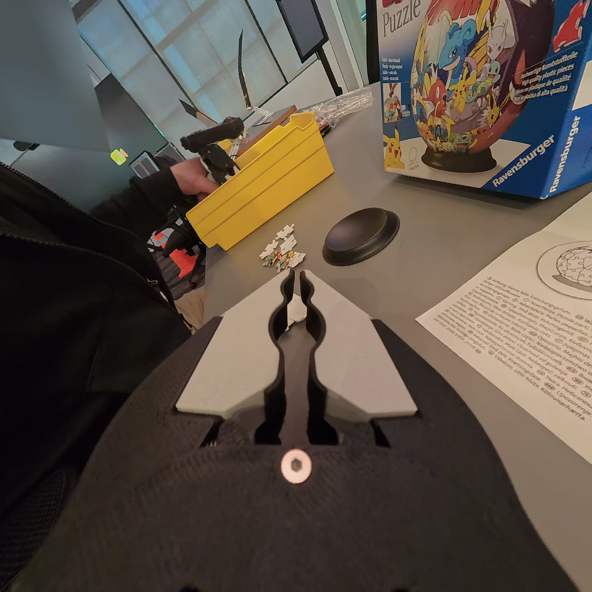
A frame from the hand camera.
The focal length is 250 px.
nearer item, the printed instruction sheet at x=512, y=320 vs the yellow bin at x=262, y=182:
the printed instruction sheet
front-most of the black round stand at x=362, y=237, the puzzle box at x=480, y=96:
the puzzle box
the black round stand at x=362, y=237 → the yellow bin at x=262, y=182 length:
27.2cm
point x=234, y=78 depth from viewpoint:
400.2cm
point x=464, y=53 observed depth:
18.2cm
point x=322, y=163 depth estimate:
45.5cm
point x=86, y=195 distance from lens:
304.1cm
